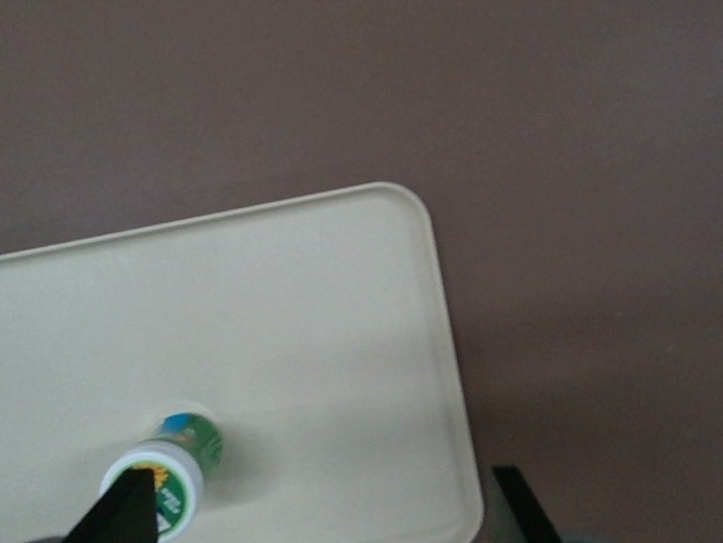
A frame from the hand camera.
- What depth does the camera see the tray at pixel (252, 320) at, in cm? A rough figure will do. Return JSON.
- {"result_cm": 40}
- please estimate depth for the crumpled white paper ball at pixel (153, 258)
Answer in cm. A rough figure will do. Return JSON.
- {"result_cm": null}
